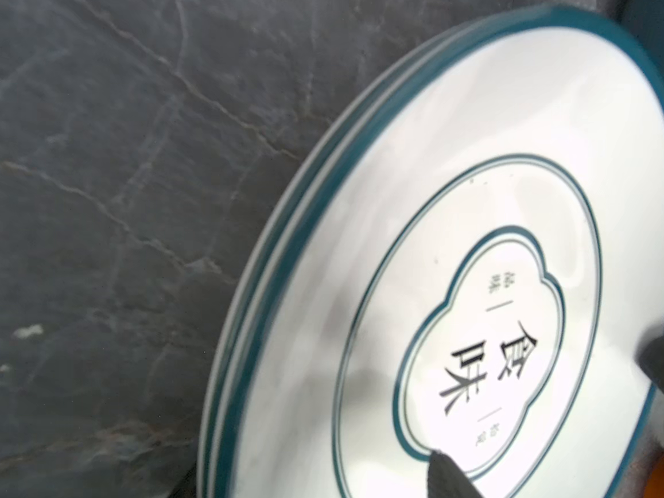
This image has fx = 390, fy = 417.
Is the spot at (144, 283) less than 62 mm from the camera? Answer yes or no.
No.
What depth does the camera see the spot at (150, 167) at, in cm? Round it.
8 cm, roughly.
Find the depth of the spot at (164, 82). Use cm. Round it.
8 cm, roughly.
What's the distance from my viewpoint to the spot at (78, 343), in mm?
79 mm.
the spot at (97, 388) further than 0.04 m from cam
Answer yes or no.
Yes.
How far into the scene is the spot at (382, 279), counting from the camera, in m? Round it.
I'd say 0.10 m.
